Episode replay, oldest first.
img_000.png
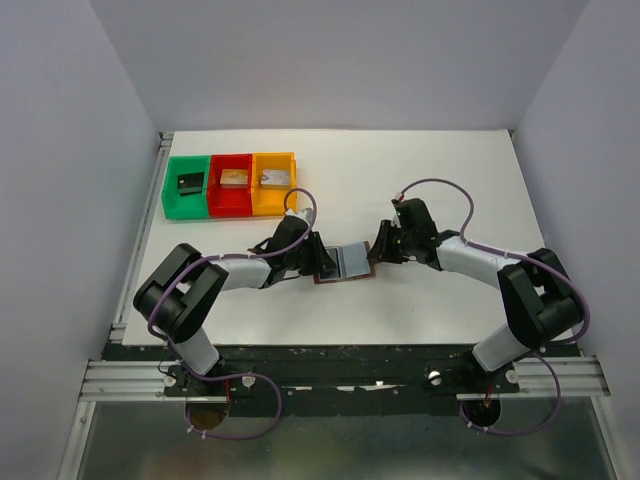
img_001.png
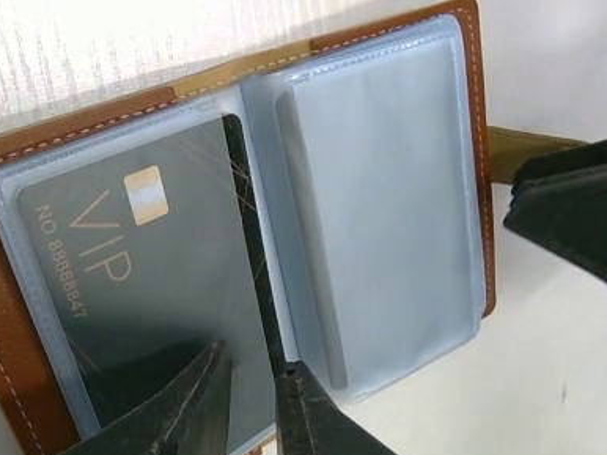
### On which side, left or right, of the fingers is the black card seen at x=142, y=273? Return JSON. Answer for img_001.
{"answer": "left"}

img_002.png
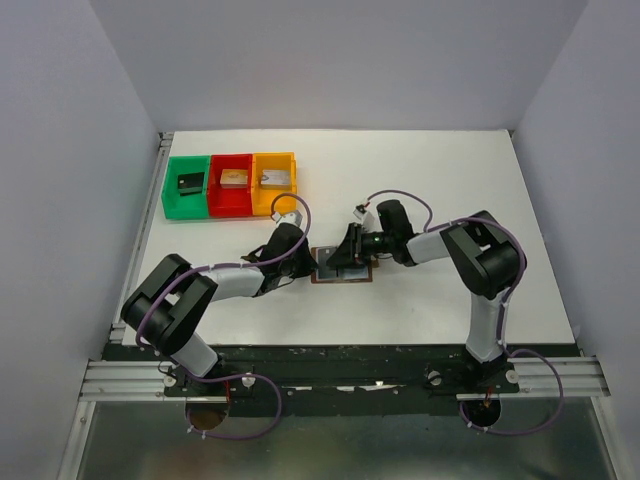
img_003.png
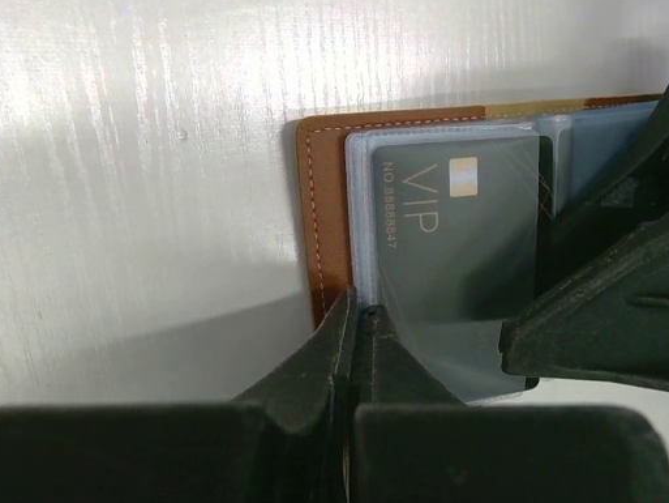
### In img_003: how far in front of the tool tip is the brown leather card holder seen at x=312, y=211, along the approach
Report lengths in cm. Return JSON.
{"answer_cm": 1.8}

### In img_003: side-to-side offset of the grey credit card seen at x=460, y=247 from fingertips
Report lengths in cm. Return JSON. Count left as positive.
{"left_cm": -2.7}

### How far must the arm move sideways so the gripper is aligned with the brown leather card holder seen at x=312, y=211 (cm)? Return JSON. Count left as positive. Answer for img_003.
{"left_cm": 1.5}

